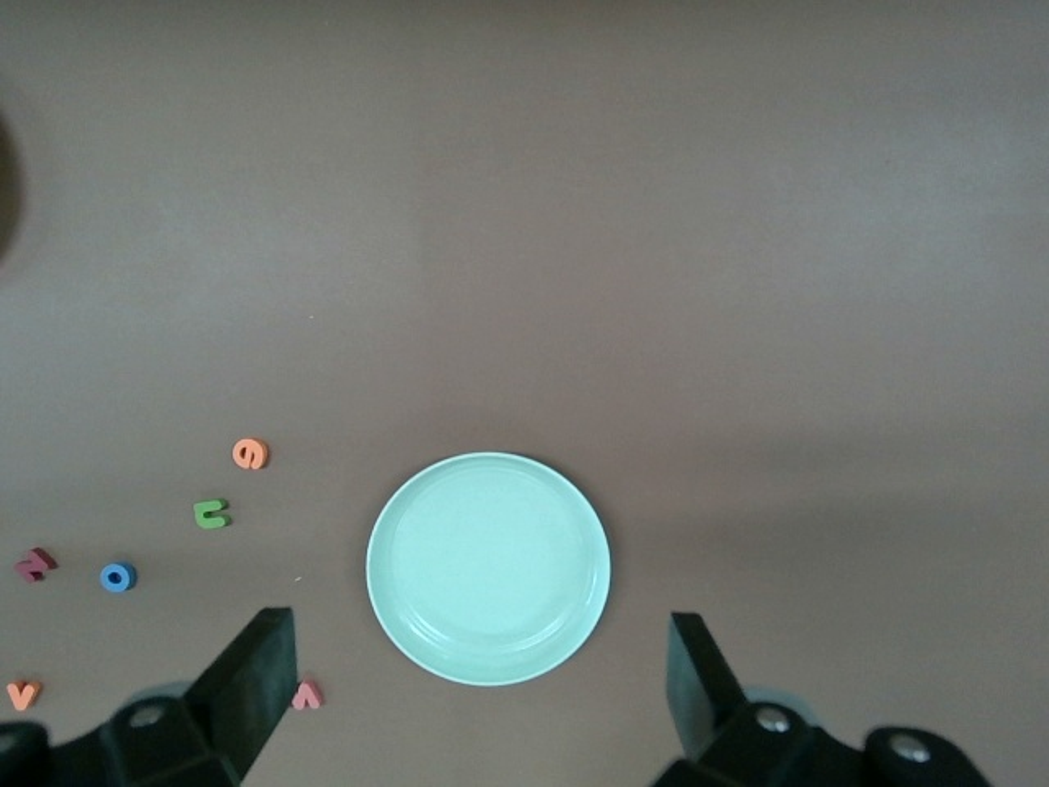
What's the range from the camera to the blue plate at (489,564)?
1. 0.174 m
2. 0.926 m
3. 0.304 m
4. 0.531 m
4
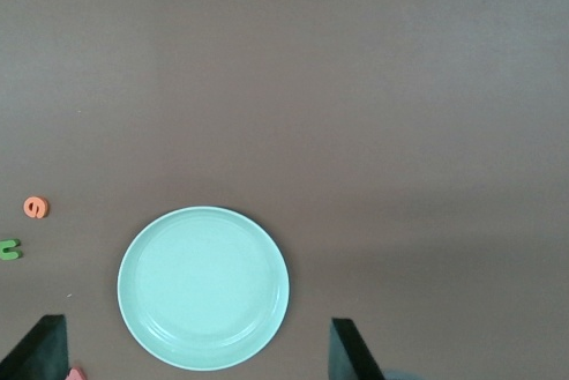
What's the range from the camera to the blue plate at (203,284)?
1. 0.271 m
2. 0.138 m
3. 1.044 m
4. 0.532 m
4
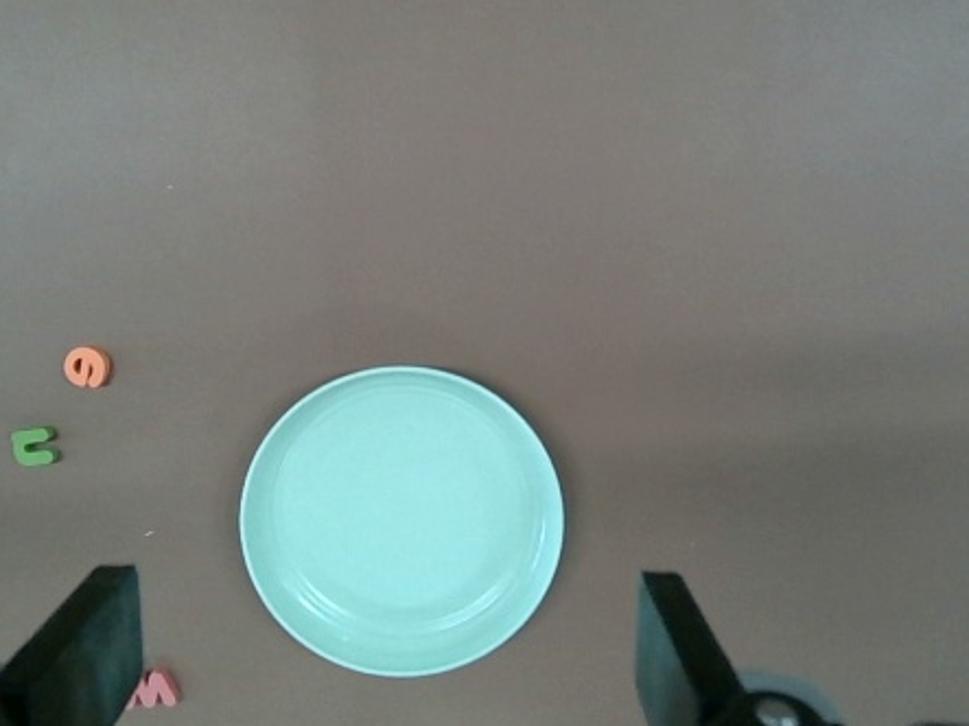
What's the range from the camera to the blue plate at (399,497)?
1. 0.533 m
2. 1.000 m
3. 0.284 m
1
